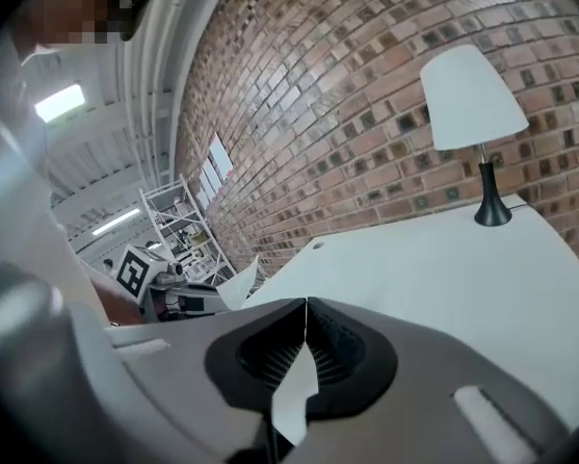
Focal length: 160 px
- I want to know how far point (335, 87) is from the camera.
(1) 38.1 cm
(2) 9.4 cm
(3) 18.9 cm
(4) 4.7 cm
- 1
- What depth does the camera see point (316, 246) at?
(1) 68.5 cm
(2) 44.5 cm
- 1
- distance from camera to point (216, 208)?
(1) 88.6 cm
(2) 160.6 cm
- 2
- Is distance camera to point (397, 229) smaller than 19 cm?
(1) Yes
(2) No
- 2
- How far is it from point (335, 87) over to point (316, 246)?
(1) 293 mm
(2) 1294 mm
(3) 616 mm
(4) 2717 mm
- 3
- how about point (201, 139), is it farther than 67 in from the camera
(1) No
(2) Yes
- 1
